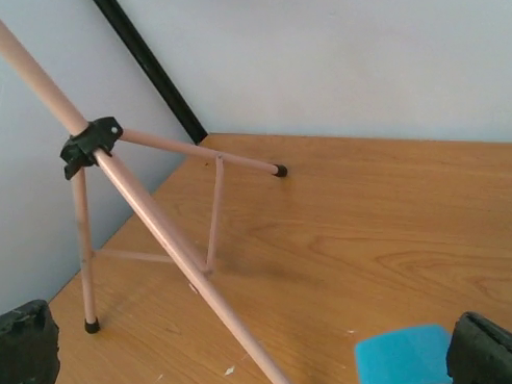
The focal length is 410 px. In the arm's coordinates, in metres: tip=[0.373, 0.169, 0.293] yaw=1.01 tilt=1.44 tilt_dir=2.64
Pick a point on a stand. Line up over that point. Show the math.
Stand: at (88, 148)
Where the gripper would land: below the picture
Offset right in the picture ≈ -0.182 m
Offset up in the picture ≈ 0.256 m
Picture right, in the arm's axes = (cos(yaw), sin(yaw)) = (cos(1.01), sin(1.01)) = (0.532, 0.847)
Picture up, in the arm's axes = (-sin(yaw), cos(yaw)) = (-0.847, 0.532)
Move = offset right × picture right + offset up × picture up = -0.182 × (0.532, 0.847) + 0.256 × (-0.847, 0.532) = (-0.314, -0.018) m
Target = tip + move = (0.373, 0.169) + (-0.314, -0.018) = (0.059, 0.151) m
Length of the move = √((-0.314)² + (-0.018)²) = 0.315 m
Lined up to begin with (within 0.02 m)? 0.315 ≥ 0.02, so no
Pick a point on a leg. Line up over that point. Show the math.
Leg: at (79, 179)
Where the gripper would land: below the picture
Offset right in the picture ≈ -0.228 m
Offset up in the picture ≈ 0.274 m
Picture right, in the arm's axes = (cos(yaw), sin(yaw)) = (cos(1.01), sin(1.01)) = (0.532, 0.847)
Picture up, in the arm's axes = (-sin(yaw), cos(yaw)) = (-0.847, 0.532)
Move = offset right × picture right + offset up × picture up = -0.228 × (0.532, 0.847) + 0.274 × (-0.847, 0.532) = (-0.353, -0.047) m
Target = tip + move = (0.373, 0.169) + (-0.353, -0.047) = (0.020, 0.122) m
Length of the move = √((-0.353)² + (-0.047)²) = 0.356 m
Lined up to begin with (within 0.02 m)? 0.356 ≥ 0.02, so no
